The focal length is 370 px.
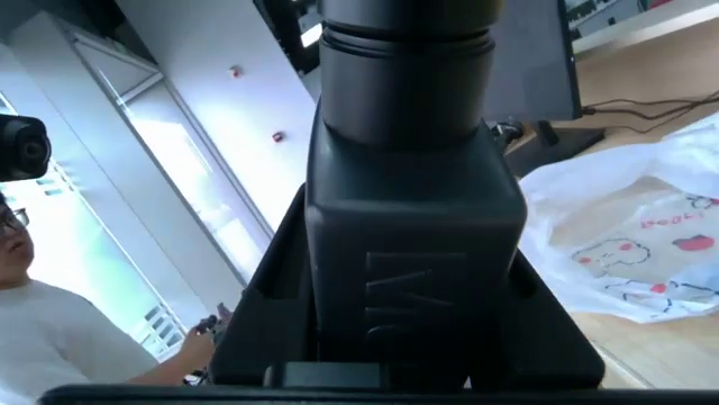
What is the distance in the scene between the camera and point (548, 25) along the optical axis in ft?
1.955

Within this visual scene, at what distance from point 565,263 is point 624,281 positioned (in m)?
0.080

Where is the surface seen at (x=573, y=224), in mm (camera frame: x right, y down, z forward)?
(312, 31, 531)

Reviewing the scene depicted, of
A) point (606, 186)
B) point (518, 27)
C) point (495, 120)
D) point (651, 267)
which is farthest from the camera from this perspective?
point (495, 120)

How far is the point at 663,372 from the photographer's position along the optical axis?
30.1 cm

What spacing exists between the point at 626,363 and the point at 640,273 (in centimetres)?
12.3

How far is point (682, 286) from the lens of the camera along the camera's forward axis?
1.087ft

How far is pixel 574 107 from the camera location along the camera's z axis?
2.019ft

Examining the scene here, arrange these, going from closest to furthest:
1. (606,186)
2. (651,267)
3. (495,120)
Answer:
1. (651,267)
2. (606,186)
3. (495,120)

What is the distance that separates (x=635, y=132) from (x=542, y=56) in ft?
0.801

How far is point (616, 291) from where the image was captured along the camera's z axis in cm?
39.3

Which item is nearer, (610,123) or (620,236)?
(620,236)

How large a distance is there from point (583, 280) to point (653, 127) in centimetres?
41.7

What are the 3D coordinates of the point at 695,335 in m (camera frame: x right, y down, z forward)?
(0.290, 0.114, 0.314)

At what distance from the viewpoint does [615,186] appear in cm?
50.5

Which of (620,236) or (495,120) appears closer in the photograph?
(620,236)

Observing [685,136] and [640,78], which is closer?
[685,136]

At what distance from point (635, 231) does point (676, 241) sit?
5.6 cm

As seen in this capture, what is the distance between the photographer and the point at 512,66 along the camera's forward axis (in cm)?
76.4

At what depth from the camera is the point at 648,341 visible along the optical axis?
0.332m

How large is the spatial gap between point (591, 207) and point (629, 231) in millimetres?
63

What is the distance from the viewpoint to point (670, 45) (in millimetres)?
647

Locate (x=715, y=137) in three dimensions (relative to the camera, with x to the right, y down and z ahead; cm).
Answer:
(41.0, -7.5, 41.9)
